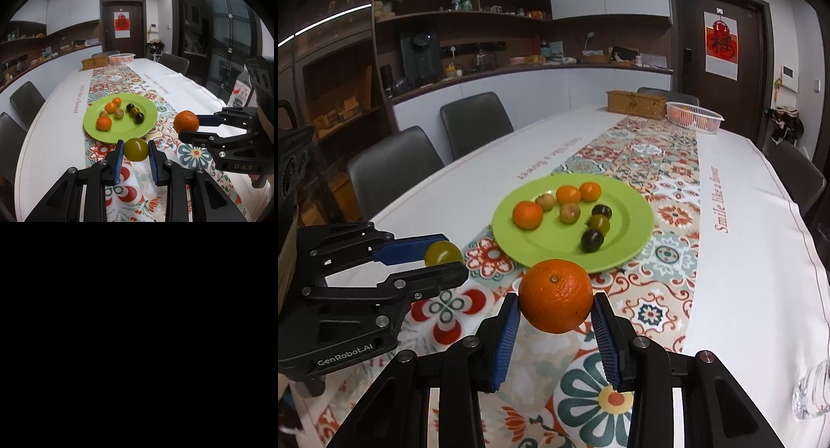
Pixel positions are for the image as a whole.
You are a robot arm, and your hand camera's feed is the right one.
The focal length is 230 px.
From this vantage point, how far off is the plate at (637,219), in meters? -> Its depth is about 0.294 meters.
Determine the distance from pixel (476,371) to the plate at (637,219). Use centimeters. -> That's roughly 27.6 centimeters.
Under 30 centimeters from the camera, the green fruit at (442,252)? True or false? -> true
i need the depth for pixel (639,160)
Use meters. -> Roughly 0.488 meters.
